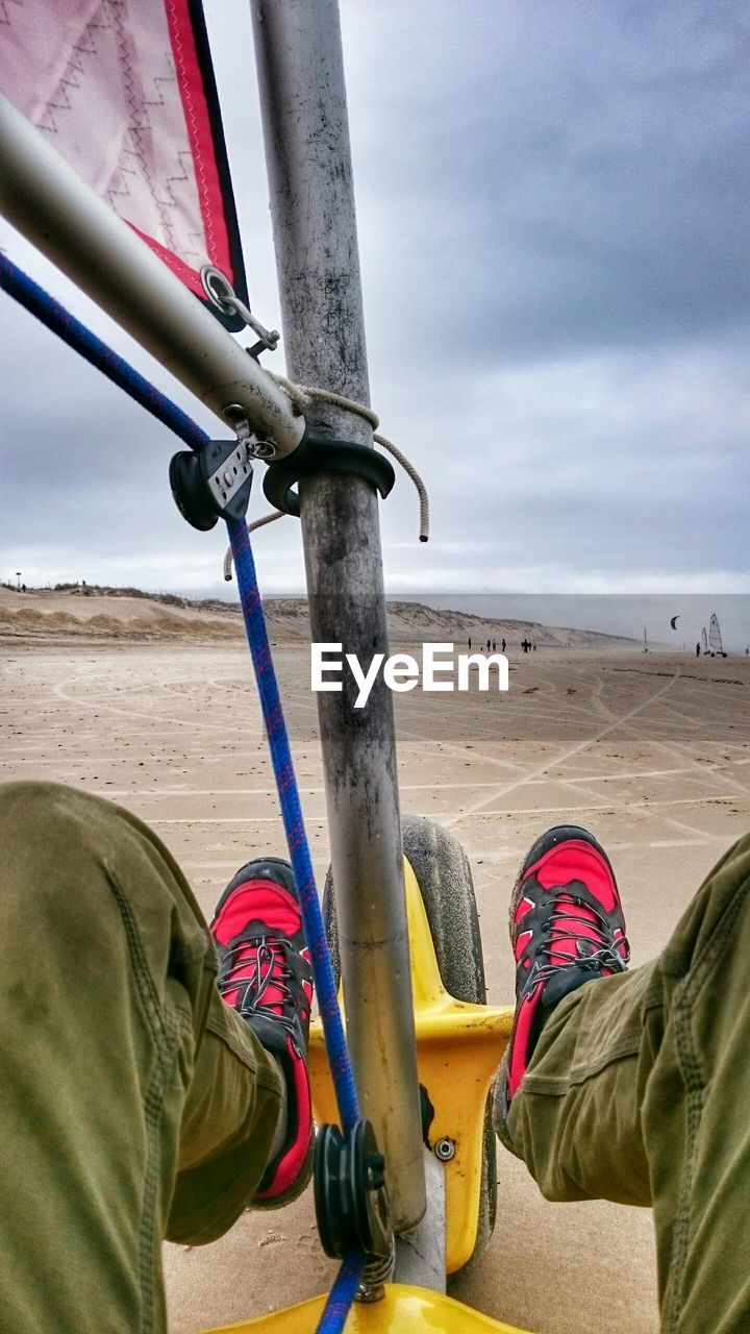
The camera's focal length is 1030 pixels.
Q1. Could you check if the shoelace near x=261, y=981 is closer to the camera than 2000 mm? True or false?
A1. true

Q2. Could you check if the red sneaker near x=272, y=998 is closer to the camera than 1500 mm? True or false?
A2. true

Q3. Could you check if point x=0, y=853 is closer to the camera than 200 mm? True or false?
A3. false

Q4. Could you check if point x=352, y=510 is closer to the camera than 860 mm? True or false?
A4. true

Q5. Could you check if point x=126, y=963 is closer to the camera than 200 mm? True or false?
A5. false

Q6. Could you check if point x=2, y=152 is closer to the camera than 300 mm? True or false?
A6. false

